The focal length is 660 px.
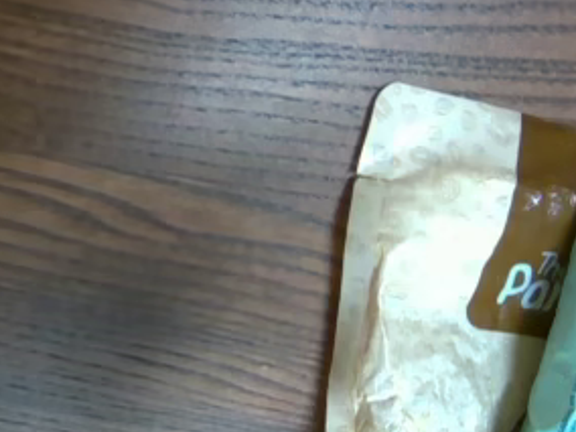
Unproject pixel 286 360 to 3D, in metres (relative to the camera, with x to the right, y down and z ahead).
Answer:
(-0.001, 0.046, 0.211)

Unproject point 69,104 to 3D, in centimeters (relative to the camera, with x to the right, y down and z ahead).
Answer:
(-6.1, -3.1, 17.8)

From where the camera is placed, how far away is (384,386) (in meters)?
0.197

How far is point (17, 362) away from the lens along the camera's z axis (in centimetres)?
19.2

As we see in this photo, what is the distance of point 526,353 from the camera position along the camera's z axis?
211 mm

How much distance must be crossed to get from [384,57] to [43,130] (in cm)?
9.8

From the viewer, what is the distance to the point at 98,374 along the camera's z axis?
0.651 ft

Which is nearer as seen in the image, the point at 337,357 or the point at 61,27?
the point at 61,27

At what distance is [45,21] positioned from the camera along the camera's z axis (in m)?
0.172

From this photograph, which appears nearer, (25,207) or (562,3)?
(25,207)

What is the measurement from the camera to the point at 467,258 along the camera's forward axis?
20.0 centimetres

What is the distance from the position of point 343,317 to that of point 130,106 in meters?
0.091

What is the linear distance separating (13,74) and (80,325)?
0.076 metres

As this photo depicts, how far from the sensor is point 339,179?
0.658 feet

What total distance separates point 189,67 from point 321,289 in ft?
0.255

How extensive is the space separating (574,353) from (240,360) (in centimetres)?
9.4

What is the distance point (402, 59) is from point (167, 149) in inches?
2.79

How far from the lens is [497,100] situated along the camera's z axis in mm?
206

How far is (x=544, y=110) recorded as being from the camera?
0.210 m

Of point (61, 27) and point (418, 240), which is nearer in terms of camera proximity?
point (61, 27)

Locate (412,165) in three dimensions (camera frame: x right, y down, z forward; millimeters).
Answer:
(35, -14, 201)
